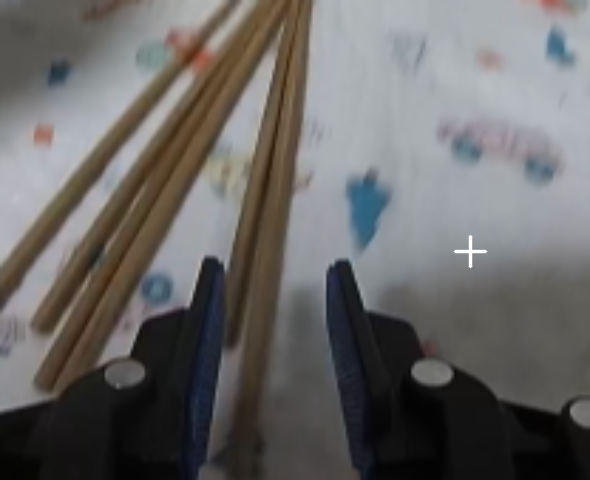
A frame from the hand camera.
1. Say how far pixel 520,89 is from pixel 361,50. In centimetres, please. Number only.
8.1
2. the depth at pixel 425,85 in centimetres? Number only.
23.1
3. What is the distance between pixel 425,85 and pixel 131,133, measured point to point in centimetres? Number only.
13.6
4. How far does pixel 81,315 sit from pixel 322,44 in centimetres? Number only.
17.0
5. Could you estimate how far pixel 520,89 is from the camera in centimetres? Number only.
22.8
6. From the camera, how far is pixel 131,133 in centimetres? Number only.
22.3
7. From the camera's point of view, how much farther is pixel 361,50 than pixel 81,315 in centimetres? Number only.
7.1
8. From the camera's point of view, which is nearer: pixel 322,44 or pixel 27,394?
pixel 27,394
